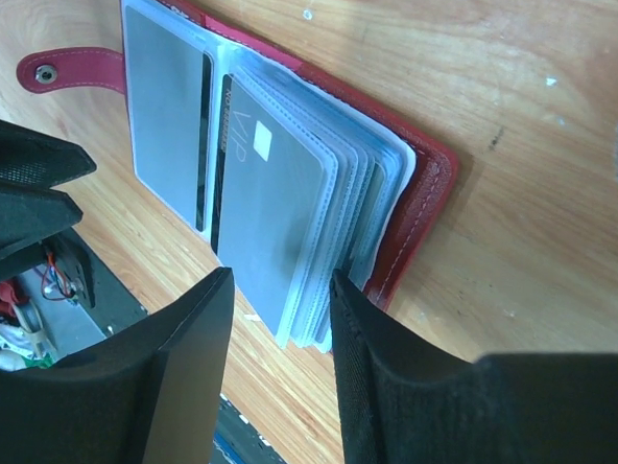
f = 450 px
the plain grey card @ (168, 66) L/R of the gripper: left
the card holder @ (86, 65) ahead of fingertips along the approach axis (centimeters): 10.9
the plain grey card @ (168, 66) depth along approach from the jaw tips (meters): 0.073
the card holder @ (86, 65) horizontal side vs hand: left
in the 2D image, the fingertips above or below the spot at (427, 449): above
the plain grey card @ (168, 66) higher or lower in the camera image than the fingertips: higher
